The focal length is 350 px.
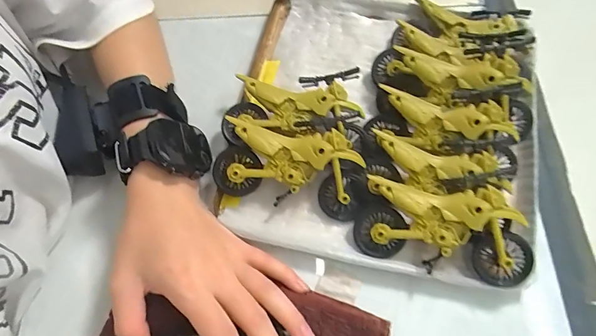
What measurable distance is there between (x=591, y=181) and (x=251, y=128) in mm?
493

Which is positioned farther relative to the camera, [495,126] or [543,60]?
[543,60]

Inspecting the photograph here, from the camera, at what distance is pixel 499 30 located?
305 mm

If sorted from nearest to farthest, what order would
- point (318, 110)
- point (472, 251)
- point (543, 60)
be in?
point (472, 251) < point (318, 110) < point (543, 60)

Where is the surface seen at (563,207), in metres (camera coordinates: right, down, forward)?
(0.216, 0.032, 0.286)

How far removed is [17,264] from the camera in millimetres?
233

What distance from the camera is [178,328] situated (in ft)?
0.803

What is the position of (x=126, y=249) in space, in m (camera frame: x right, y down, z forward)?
(-0.114, 0.054, 0.233)

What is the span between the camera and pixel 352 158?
0.264m

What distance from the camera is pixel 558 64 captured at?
458 mm

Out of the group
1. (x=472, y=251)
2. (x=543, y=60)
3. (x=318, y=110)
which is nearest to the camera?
(x=472, y=251)

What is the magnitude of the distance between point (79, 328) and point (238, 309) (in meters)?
0.127

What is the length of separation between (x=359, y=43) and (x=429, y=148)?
122 mm

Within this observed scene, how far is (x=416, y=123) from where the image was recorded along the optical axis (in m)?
0.275

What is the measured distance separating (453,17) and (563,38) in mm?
241

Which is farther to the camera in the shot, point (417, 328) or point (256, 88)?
point (256, 88)

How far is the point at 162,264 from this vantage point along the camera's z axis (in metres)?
0.223

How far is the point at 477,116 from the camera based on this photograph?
263 millimetres

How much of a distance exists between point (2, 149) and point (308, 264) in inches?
8.32

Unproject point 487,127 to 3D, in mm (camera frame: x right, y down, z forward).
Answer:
(141, -30, 262)

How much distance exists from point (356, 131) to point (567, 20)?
0.366m

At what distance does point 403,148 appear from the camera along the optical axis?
0.267 m
